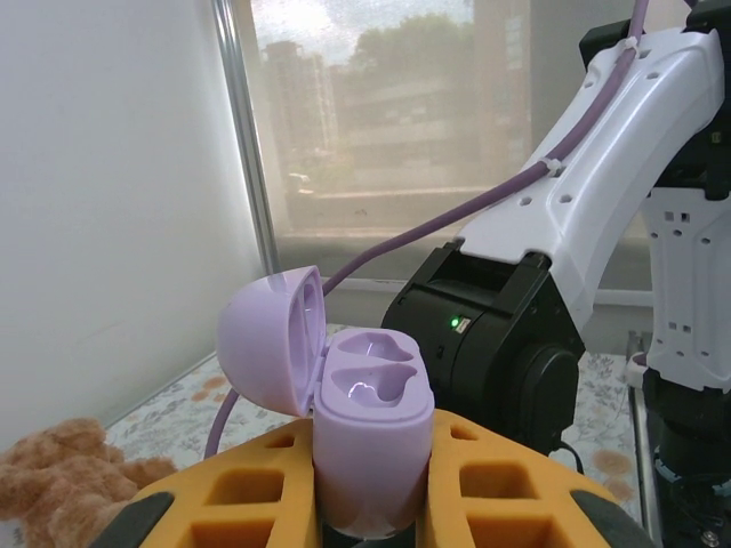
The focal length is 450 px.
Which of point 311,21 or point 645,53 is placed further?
point 311,21

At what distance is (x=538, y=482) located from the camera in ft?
0.217

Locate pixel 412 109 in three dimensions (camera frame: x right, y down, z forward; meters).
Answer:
(0.098, -0.310, 0.842)

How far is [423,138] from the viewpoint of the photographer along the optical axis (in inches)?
33.69

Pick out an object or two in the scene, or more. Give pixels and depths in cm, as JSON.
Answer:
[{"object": "lilac charging case", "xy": [371, 426], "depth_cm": 6.6}]

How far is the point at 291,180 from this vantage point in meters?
1.002

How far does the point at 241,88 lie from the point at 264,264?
0.381 m

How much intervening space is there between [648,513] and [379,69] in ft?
2.558

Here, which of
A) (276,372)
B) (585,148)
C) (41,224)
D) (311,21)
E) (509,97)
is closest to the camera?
(276,372)

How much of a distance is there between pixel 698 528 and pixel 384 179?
71.3cm

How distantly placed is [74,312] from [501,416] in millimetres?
717

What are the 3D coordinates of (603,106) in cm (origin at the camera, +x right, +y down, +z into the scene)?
(12.4, -8.6, 22.8)

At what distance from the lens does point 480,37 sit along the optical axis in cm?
75.5

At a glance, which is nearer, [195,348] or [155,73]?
[155,73]

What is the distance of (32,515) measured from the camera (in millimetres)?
432

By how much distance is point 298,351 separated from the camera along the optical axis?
0.078 m

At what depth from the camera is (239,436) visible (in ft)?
2.070

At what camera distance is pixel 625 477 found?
18.93 inches
